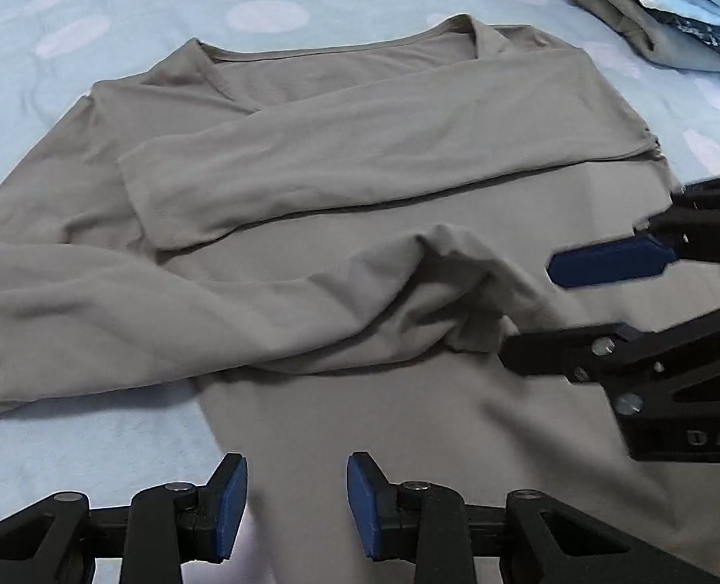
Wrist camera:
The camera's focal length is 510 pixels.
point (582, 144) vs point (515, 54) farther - Point (515, 54).
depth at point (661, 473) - 208 mm.
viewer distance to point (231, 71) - 334 mm.
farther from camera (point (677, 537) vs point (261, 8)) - Point (261, 8).
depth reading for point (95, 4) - 410 mm.
